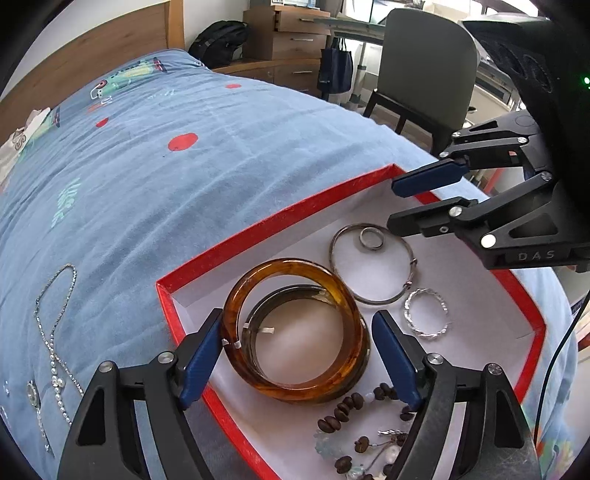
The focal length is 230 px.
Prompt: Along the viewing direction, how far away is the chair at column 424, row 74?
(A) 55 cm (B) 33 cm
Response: A

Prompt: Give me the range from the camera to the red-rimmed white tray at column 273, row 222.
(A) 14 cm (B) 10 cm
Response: A

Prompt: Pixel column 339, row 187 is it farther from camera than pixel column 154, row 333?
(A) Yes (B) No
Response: A

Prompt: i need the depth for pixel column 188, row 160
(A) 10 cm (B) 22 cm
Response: B

